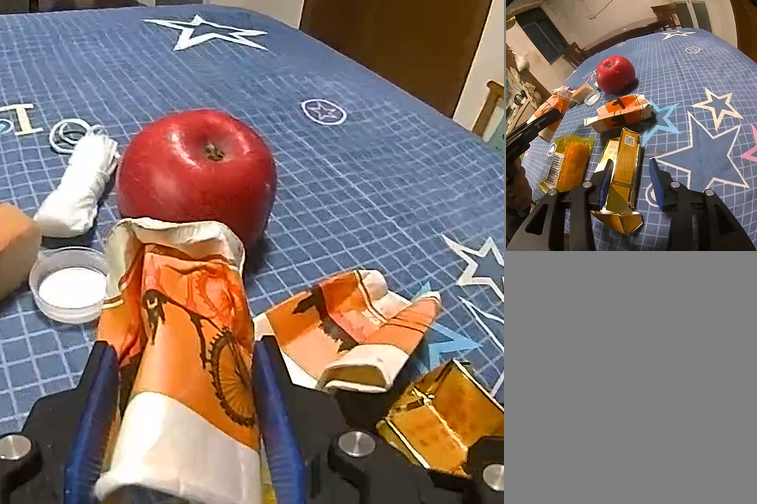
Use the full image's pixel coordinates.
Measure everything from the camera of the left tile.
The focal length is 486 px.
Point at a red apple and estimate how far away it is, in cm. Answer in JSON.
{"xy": [196, 176], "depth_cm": 20.7}
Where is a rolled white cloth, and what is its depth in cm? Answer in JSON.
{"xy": [76, 192], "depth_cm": 25.2}
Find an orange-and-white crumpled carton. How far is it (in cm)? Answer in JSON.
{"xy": [182, 350], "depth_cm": 10.8}
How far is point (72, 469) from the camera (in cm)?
7.4
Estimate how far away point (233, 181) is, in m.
0.210
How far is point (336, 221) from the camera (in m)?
0.282
